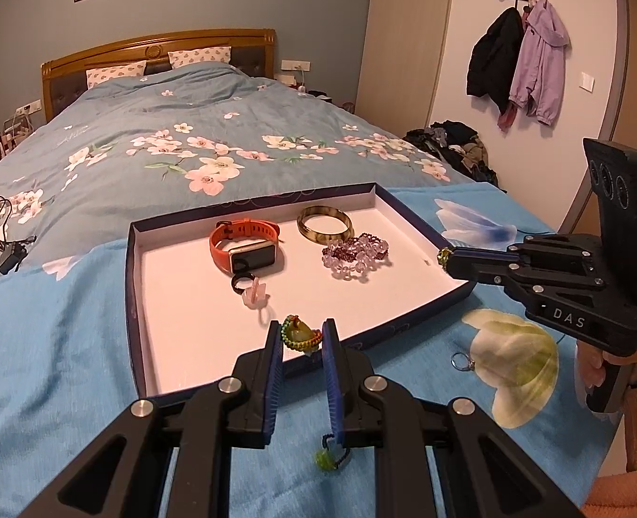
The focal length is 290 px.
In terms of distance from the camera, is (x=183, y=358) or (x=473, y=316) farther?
(x=473, y=316)

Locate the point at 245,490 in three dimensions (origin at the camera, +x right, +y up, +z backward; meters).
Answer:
(-0.039, -0.134, -0.124)

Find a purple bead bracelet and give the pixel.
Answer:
(356, 254)

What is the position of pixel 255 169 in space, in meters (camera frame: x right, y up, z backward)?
(-0.127, 0.182, -0.564)

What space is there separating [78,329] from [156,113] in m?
1.009

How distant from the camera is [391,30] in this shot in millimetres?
1772

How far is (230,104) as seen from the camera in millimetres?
1110

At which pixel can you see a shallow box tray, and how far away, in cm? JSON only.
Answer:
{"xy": [134, 290], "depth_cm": 19.9}

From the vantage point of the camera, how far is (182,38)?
142.5 centimetres

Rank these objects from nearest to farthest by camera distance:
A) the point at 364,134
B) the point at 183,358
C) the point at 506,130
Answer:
the point at 183,358, the point at 364,134, the point at 506,130

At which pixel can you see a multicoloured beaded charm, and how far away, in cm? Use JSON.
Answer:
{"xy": [299, 333], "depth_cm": 11.8}

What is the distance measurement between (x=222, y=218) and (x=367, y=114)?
99.54 inches

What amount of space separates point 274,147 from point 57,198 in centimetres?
59.3

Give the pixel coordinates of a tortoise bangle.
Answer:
(325, 226)

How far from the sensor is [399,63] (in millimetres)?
1856

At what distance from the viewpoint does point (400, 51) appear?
1.795m

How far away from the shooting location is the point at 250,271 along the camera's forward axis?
0.850 ft

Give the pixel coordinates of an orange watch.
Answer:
(242,246)

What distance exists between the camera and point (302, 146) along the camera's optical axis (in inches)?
31.89

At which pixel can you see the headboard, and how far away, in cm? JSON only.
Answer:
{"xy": [156, 51], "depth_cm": 139.0}

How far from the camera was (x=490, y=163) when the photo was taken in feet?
4.931

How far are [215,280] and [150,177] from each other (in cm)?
34.0

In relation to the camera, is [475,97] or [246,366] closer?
[246,366]
